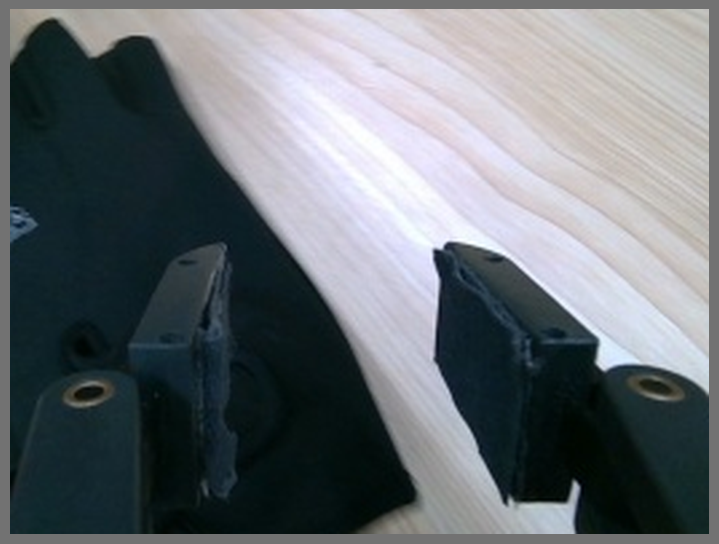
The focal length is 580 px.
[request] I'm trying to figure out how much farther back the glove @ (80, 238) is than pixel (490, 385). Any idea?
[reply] approximately 8.2 centimetres
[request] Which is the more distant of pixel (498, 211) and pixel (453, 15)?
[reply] pixel (453, 15)
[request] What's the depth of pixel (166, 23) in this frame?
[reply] approximately 23.1 centimetres
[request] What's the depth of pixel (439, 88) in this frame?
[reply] approximately 22.0 centimetres
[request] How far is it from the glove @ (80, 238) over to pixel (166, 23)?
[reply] approximately 11.3 centimetres
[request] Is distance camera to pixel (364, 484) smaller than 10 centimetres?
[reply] no
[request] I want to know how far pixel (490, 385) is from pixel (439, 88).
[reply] approximately 16.0 centimetres
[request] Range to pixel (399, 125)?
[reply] approximately 21.2 centimetres
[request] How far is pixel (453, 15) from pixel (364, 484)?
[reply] approximately 18.1 centimetres
